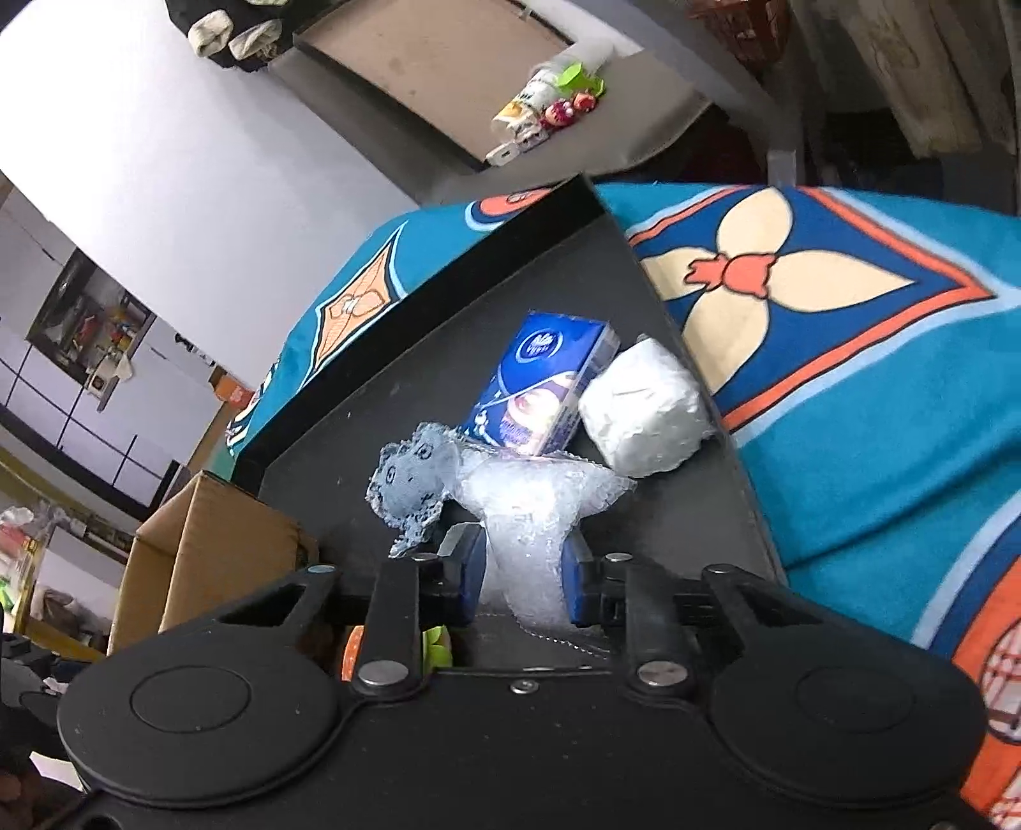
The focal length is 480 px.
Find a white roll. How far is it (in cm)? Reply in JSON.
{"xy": [645, 415], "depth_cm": 15.3}
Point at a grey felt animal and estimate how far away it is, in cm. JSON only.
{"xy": [412, 486], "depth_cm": 22.6}
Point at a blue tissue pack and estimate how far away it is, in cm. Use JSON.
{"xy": [543, 384], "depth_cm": 19.8}
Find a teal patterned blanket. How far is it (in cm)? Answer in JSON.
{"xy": [862, 384], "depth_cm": 13.5}
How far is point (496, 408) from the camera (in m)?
0.207
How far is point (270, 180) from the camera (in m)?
1.195
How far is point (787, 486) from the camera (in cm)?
13.9
